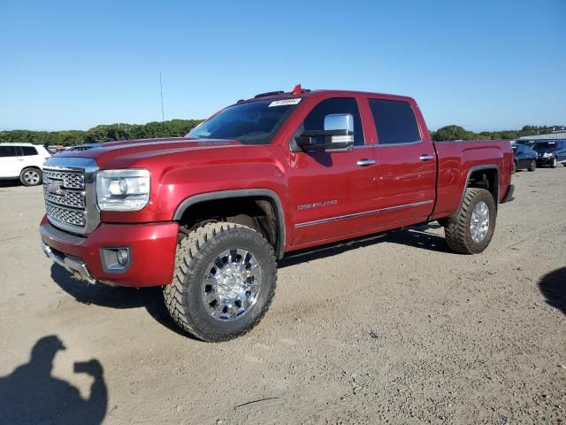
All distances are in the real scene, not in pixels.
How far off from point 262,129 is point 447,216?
288 cm

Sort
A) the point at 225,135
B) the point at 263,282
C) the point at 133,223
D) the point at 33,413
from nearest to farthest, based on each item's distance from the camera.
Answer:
1. the point at 33,413
2. the point at 133,223
3. the point at 263,282
4. the point at 225,135

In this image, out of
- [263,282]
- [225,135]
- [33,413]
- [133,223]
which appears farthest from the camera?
[225,135]

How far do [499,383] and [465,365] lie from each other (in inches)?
10.2

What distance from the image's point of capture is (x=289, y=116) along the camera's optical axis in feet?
13.0

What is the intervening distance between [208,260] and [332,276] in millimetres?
2160

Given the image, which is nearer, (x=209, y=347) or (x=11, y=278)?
(x=209, y=347)

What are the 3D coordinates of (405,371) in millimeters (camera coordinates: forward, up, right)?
(2939, -1078, 832)

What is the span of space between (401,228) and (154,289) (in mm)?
2940

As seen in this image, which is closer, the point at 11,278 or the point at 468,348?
the point at 468,348

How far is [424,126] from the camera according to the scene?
17.4ft

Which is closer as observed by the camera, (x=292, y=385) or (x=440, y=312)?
(x=292, y=385)

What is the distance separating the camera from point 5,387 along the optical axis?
9.25 feet

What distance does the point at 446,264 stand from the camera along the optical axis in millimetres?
5465

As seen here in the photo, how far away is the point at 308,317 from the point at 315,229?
0.79 meters

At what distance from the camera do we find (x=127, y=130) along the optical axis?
31453 millimetres

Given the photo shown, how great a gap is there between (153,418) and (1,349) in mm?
1635

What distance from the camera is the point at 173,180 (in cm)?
303

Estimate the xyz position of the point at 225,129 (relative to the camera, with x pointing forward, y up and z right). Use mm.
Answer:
(4430, 846, -584)

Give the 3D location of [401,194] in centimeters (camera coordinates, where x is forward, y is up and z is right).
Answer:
(477, 20, 130)

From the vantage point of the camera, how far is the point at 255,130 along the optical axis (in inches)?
162

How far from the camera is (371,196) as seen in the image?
4438 millimetres

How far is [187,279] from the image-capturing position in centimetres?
315
